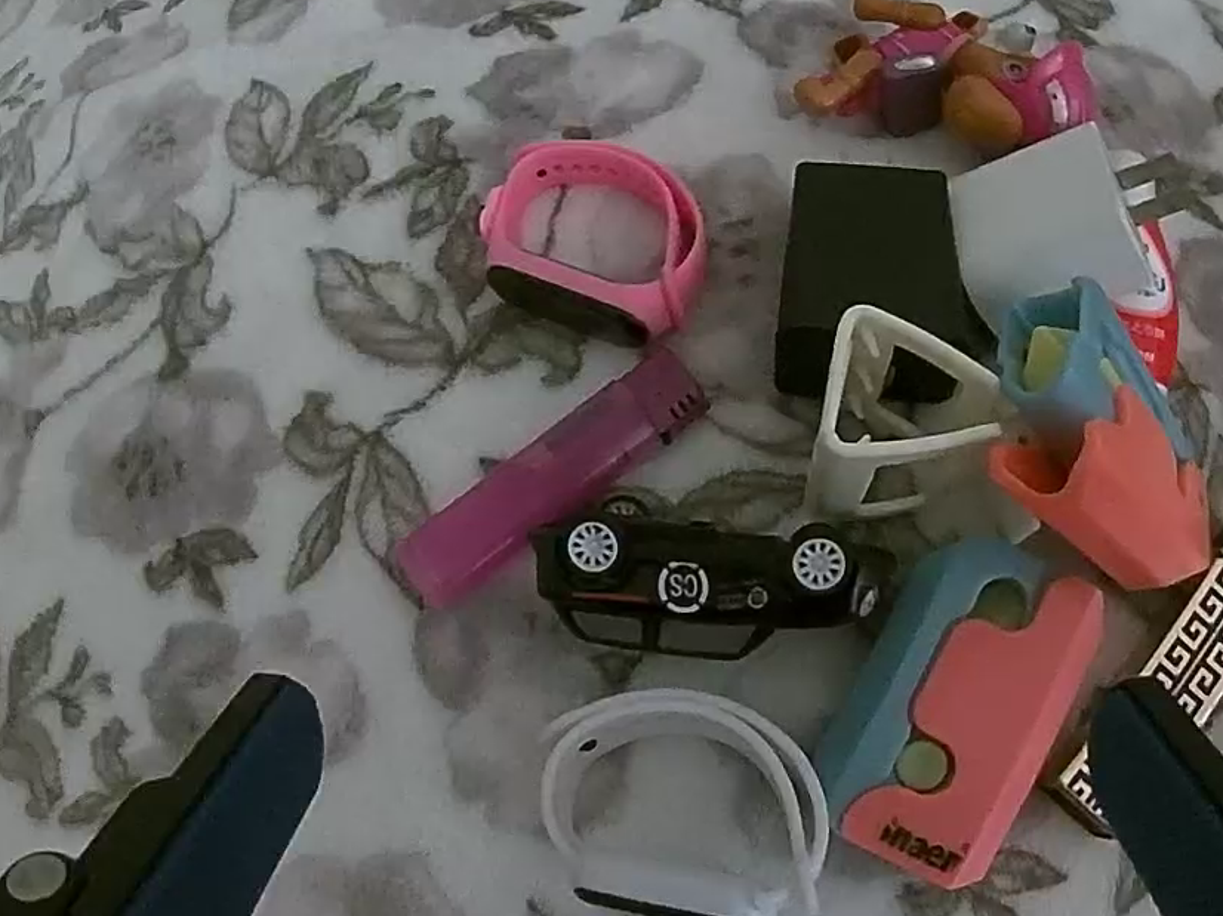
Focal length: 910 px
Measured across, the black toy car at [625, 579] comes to 2.6 cm.
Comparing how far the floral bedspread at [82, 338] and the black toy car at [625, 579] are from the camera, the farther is the floral bedspread.
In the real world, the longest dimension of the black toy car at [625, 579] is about 6.7 cm.
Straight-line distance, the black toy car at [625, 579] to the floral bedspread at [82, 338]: 20.1 cm.
